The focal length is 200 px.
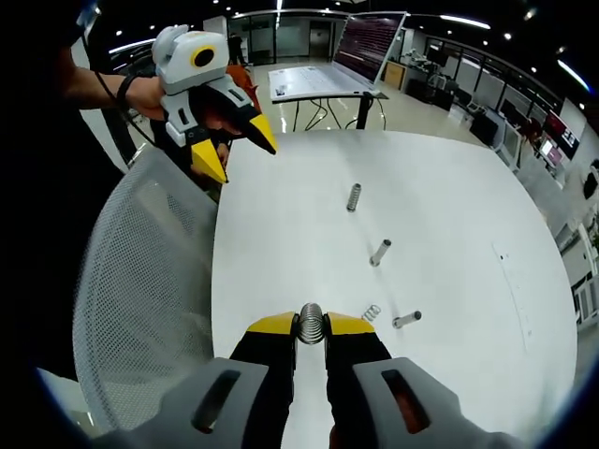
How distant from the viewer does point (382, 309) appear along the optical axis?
0.812ft

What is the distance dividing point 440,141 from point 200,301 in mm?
839

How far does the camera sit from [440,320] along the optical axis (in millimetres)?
230

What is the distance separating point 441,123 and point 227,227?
4.11 metres

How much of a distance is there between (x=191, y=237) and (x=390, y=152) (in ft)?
1.64

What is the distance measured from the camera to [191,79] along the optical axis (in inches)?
5.48

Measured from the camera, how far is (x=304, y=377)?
0.20 meters

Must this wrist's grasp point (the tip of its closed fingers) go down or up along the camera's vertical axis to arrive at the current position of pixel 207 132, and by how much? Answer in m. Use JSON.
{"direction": "up", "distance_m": 0.158}

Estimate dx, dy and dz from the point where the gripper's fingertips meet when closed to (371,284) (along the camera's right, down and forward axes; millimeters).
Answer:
(88, 18, 143)

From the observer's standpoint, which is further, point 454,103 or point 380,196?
point 454,103

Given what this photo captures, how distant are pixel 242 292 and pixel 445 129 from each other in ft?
12.79

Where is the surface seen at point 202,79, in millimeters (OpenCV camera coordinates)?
(-118, -168, 152)

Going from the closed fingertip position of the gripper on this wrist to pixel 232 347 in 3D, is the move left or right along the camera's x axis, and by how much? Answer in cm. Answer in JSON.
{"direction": "left", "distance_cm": 10.2}

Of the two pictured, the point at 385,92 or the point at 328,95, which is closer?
the point at 328,95

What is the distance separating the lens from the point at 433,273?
0.904ft

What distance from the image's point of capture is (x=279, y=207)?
0.35 m

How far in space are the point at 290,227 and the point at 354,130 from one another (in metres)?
0.40

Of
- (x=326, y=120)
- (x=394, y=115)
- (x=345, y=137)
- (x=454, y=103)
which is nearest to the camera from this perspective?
(x=345, y=137)

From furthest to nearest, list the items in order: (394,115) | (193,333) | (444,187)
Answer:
(394,115)
(444,187)
(193,333)

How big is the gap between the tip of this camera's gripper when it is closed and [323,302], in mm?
135

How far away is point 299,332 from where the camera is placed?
10.5cm

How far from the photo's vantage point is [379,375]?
0.163 ft

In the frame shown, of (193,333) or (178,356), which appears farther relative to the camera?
(193,333)

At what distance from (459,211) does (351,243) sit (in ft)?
0.95

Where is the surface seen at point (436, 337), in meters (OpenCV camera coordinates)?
(0.192, 0.160, 0.215)

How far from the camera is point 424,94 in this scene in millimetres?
3253

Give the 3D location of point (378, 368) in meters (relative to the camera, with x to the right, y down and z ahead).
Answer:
(0.025, 0.049, 0.054)
